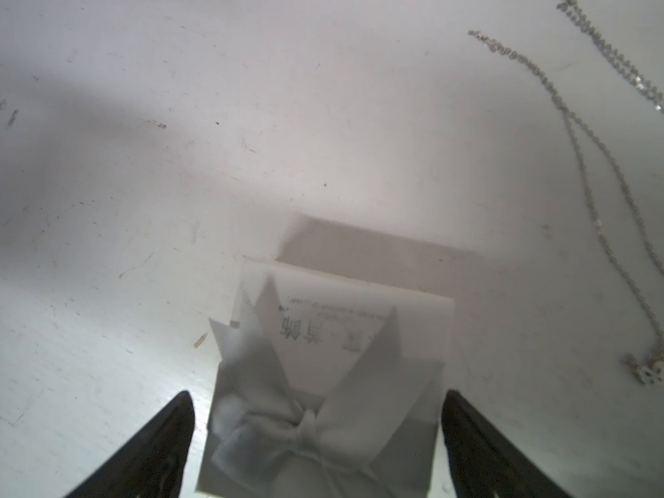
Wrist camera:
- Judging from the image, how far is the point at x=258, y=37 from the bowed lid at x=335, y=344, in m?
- 0.147 meters
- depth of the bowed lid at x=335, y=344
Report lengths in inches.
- 3.8 inches
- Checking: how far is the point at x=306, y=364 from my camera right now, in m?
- 0.095 meters
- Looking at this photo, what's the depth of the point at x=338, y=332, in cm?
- 9.7 centimeters
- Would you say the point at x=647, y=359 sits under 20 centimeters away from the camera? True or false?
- true
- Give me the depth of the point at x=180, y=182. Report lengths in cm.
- 13.7 centimeters
